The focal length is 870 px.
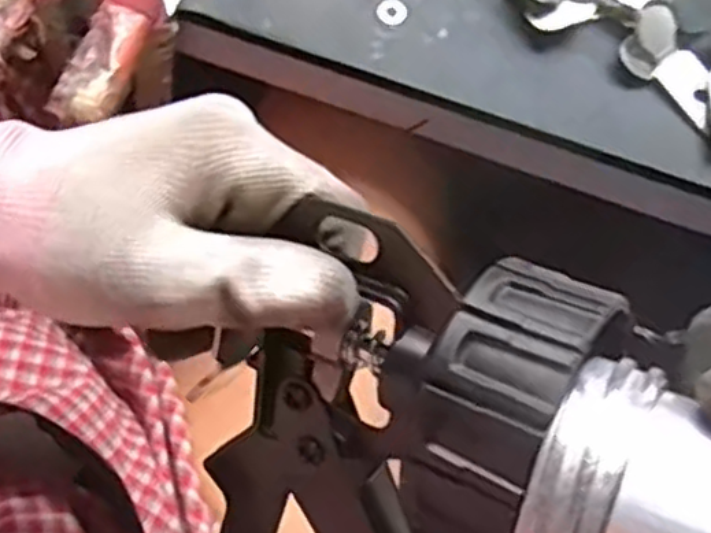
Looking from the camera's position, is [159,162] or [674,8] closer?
[159,162]

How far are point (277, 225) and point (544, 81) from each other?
0.21 m

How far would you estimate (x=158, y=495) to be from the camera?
1.281ft

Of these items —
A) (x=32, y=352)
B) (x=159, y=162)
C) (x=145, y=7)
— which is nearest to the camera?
(x=159, y=162)

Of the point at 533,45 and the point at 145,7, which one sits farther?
the point at 533,45

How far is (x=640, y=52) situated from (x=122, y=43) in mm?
227

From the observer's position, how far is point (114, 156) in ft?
0.73

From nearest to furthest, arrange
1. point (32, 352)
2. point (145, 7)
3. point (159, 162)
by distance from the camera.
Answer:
point (159, 162), point (145, 7), point (32, 352)

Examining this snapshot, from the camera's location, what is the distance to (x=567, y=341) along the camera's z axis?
0.19 meters

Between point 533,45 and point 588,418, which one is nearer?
point 588,418

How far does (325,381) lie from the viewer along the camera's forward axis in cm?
23.8

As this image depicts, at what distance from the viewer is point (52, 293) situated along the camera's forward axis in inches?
8.82

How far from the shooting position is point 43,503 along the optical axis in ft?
1.13

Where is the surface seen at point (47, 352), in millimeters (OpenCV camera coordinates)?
(-145, 40, 392)

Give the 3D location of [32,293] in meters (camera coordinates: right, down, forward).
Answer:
(-0.088, 0.007, 0.226)

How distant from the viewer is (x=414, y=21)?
393 millimetres

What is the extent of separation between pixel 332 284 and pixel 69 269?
0.07m

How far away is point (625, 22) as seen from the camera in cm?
39.9

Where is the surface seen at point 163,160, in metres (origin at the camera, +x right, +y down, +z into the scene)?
(-0.051, -0.028, 0.221)

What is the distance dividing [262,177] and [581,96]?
0.716ft

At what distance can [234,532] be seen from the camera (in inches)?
11.20
